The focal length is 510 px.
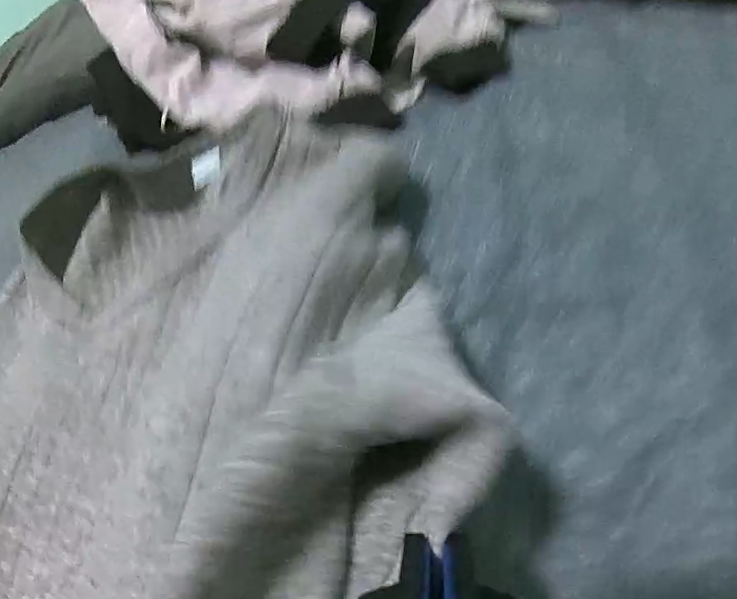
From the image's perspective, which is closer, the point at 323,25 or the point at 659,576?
the point at 659,576

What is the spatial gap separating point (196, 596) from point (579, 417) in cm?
14.5

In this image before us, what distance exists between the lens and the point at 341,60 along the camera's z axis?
0.36 m

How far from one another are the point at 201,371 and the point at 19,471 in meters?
0.11

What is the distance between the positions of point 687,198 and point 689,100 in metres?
0.15

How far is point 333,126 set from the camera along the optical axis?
1.128 ft

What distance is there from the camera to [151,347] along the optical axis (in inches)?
8.86

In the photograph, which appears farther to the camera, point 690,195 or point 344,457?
point 690,195

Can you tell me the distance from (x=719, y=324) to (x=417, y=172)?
198 mm

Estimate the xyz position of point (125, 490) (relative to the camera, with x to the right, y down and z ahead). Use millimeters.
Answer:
(-99, 69, 173)

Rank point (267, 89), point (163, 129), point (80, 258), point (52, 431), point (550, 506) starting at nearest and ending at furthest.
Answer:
point (550, 506), point (52, 431), point (80, 258), point (267, 89), point (163, 129)

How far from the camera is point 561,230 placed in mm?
243

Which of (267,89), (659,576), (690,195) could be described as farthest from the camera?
(267,89)

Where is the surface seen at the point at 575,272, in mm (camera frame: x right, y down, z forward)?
(95, -15, 221)

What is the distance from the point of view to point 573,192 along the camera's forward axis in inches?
10.33

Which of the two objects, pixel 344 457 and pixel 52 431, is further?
pixel 52 431

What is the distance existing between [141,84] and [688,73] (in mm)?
484

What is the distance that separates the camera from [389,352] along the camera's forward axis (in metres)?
0.16

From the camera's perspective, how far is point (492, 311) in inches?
8.57

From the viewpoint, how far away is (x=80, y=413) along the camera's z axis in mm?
209

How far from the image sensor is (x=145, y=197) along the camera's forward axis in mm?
299

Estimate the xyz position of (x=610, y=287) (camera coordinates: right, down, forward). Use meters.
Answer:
(0.107, -0.009, 0.209)

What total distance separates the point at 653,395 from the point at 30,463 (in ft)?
0.90
